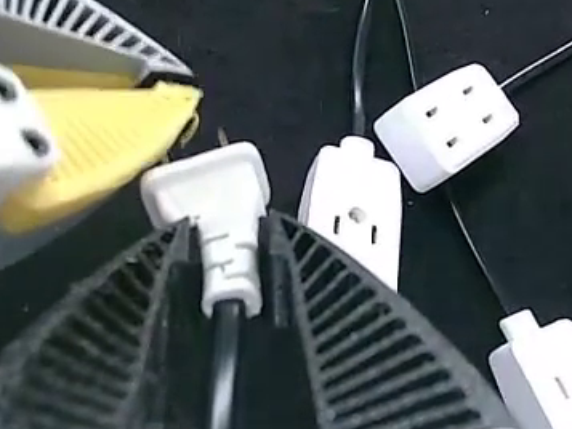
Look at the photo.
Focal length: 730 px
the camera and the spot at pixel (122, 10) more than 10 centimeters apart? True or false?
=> True.
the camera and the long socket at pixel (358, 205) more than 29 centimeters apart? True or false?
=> False.
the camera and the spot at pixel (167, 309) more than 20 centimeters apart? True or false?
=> False.
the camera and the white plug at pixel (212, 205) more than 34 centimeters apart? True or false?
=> False.
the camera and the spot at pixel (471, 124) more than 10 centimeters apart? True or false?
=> True.
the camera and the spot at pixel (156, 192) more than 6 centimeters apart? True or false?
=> True.
